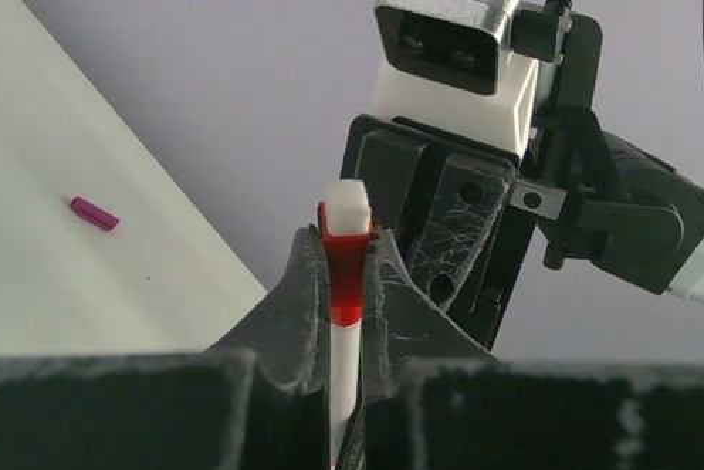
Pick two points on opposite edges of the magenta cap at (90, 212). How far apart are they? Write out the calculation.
Real span ≈ 4.3 cm
Endpoints: (68, 201), (116, 226)
Span in pixels = √((116 - 68)² + (226 - 201)²) = 54 px
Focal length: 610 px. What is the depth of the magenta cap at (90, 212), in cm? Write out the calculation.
Depth = focal length · real span / span in pixels = 610 · 4.3 / 54 = 48.6 cm
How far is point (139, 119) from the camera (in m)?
0.73
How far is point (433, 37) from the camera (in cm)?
19.4
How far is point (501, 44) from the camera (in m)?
0.19
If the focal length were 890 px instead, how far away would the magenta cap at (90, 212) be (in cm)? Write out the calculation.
Depth = focal length · real span / span in pixels = 890 · 4.3 / 54 = 70.9 cm
